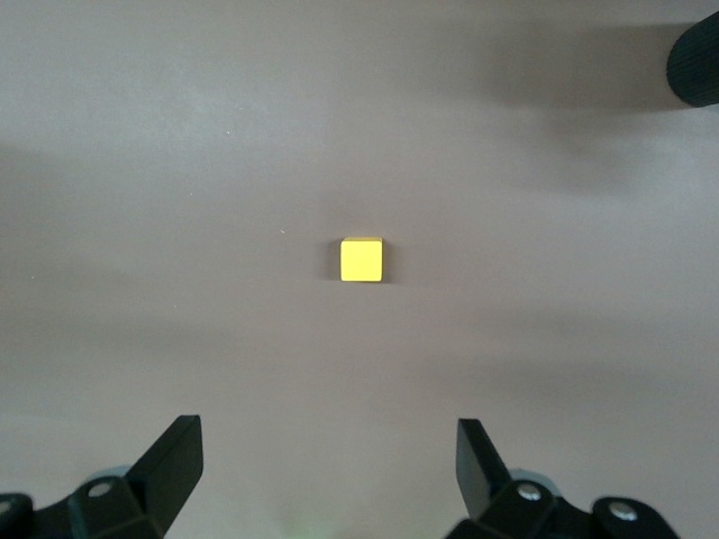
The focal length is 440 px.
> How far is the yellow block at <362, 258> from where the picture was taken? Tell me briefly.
It's about 20.9 in away.
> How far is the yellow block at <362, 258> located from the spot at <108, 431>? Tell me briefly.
They're about 18.9 in apart.
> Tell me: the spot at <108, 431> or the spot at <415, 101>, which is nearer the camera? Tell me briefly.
That's the spot at <415, 101>.
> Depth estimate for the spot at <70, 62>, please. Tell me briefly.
22.0 in, roughly.
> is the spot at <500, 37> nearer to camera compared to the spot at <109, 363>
Yes
